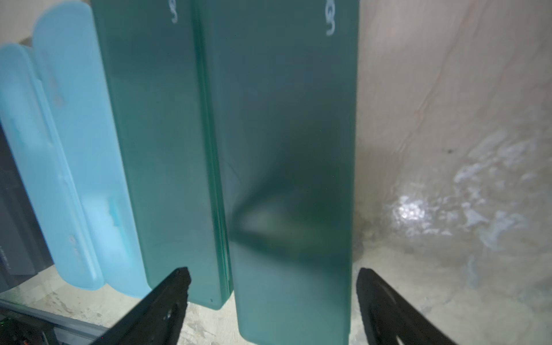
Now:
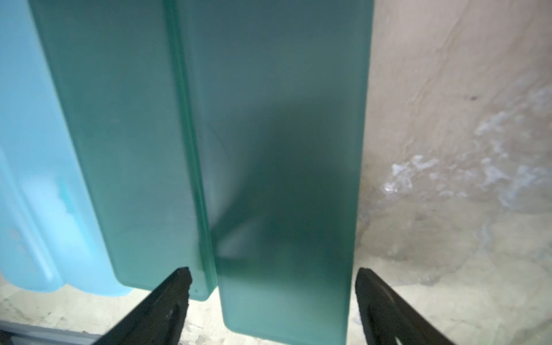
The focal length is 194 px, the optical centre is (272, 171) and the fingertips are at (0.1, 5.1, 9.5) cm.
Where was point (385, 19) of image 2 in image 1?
[370, 86]
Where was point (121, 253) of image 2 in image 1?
[153, 262]
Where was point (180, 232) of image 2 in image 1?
[201, 247]
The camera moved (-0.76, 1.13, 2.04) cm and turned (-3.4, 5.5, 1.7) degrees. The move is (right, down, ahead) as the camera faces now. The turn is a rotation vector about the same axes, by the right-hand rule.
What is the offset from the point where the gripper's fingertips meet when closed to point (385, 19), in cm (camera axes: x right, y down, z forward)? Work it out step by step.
Match in image 1: (370, 86)
Lens distortion: small
With the camera's turn undone = (370, 86) rotated by (3.4, -5.5, -1.7) degrees = (347, 73)
Disparity in y = 73 - 19 = 54 px
Pixels from centre = 73 - 171 = -98 px
Depth = (focal length × move down - pixels from centre × move ahead) / disparity = (194 × 1.13 - (-98) × 2.04) / 54 = (219.22 - (-199.92)) / 54 = 419.14 / 54 = 7.8 cm
Right of the camera ≈ 4.5 cm
Down from the camera ≈ -5.7 cm
Offset = (right, down, depth) - fingertips = (4.5, -5.7, 7.8) - (0.1, 5.1, 9.5) = (4.4, -10.8, -1.7) cm
If I closed now, would that point be between the fingertips? no
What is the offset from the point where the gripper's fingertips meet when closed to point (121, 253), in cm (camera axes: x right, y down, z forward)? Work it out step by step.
Match in image 1: (153, 262)
Lens distortion: small
With the camera's turn undone = (153, 262) rotated by (3.4, -5.5, -1.7) degrees = (132, 258)
Disparity in x = 132 - 121 = 11 px
Pixels from centre = 132 - 272 = -140 px
Depth = (focal length × move right - pixels from centre × move ahead) / disparity = (194 × (-0.76) - (-140) × 2.04) / 11 = (-147.44 - (-285.6)) / 11 = 138.16 / 11 = 12.6 cm
Right of the camera ≈ -9.9 cm
Down from the camera ≈ 5.0 cm
Offset = (right, down, depth) - fingertips = (-9.9, 5.0, 12.6) - (0.1, 5.1, 9.5) = (-10.0, -0.1, 3.1) cm
If I closed now, would that point be between the fingertips? no
